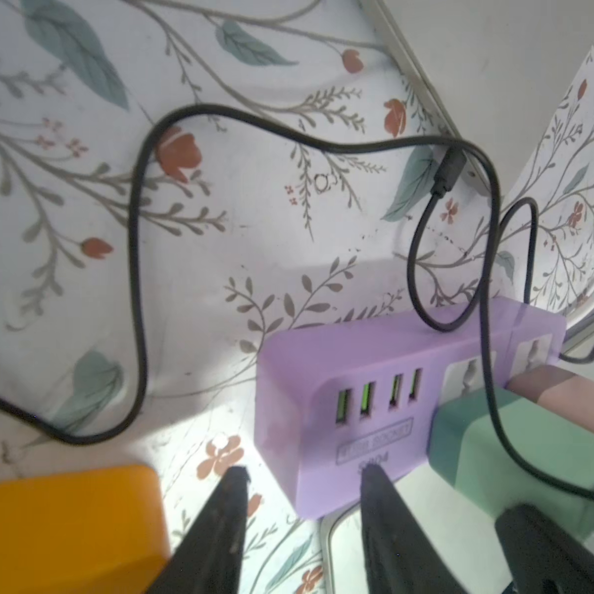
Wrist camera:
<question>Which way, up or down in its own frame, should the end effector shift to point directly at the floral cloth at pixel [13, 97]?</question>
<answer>The gripper should go up.</answer>
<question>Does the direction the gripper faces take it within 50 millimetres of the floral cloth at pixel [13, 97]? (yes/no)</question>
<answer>No.</answer>
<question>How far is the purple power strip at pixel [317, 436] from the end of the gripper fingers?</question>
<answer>About 1 centimetre.</answer>
